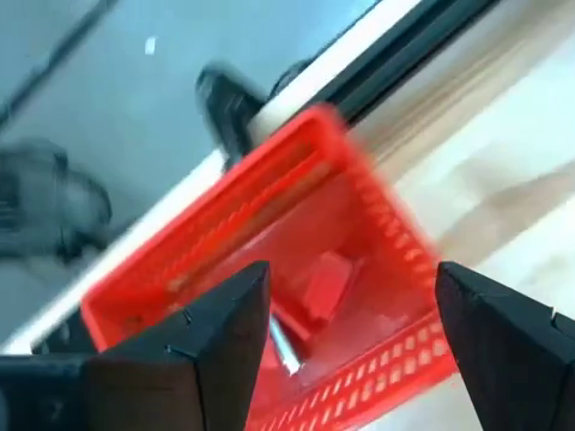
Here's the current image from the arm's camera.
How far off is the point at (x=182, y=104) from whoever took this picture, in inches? It's about 52.1 inches away.
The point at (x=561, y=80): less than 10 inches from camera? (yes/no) yes
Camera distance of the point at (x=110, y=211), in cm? The depth is 128.6 centimeters.
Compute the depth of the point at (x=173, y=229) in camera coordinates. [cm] That's 18.1 centimeters.
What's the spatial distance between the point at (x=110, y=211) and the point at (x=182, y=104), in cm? 41.7 centimeters or so.
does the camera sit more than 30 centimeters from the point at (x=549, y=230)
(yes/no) no
